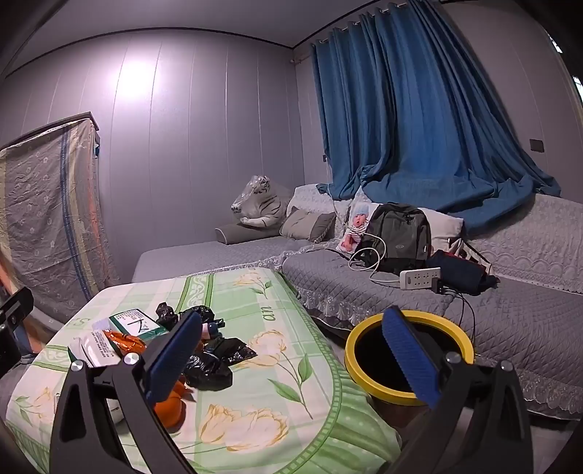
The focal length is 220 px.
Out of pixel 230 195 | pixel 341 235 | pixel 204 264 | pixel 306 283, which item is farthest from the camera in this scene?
pixel 230 195

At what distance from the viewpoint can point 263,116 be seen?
2226mm

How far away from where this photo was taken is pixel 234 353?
1.109 feet

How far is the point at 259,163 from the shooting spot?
2308mm

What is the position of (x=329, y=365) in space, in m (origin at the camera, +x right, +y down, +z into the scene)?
(0.060, 0.187, 0.318)

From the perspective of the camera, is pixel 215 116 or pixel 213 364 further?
pixel 215 116

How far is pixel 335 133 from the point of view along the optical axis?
1.953m

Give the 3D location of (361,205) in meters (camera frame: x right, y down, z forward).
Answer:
(0.495, -0.304, 1.526)

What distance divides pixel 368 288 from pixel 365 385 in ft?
2.095

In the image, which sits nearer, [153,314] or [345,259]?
[153,314]

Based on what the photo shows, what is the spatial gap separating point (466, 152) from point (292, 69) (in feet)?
7.970

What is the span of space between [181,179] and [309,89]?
6.020 feet

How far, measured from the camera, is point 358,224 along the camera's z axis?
1.434 metres

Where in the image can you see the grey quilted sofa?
[528, 317]

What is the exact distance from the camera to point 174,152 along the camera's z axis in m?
1.761

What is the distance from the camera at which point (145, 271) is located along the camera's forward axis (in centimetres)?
123.2

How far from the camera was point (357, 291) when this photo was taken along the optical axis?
931mm

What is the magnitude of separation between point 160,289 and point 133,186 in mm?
1541
